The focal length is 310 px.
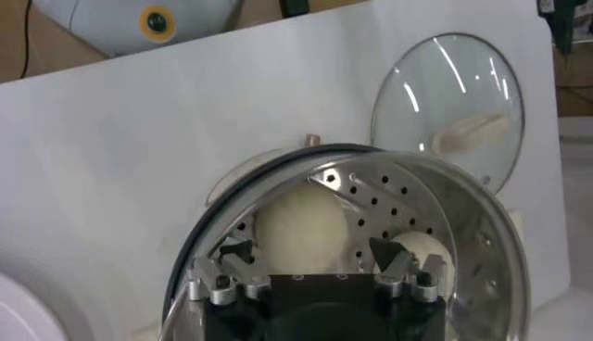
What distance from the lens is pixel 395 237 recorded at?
293 mm

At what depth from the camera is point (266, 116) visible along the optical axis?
0.396m

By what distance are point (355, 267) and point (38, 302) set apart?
0.335 m

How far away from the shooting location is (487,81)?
1.621 ft

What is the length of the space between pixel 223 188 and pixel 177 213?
6.4 cm

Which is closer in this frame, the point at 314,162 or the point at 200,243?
the point at 314,162

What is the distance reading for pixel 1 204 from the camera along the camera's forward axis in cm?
32.3

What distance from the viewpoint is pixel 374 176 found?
27.9 centimetres

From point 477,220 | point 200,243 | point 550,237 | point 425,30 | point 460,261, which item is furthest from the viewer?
point 550,237

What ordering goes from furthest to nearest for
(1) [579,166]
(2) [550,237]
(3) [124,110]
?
(1) [579,166] → (2) [550,237] → (3) [124,110]

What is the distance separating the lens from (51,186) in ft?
1.095

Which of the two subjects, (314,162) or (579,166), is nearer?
(314,162)

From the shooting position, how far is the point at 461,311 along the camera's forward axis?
0.306 meters

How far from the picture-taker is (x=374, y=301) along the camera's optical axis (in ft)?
0.478

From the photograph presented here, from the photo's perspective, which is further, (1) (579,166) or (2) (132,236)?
(1) (579,166)

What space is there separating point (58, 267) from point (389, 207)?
0.373 metres

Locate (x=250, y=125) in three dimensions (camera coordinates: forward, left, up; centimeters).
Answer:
(39.1, 6.2, 6.5)

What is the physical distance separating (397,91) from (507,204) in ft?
0.986

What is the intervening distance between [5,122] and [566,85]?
5.767ft

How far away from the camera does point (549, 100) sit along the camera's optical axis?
540 millimetres

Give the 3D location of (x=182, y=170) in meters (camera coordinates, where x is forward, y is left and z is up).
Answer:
(0.373, 0.142, 0.007)

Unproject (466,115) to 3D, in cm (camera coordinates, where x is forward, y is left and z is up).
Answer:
(48.9, -27.0, 9.8)

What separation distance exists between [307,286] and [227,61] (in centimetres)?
30.8
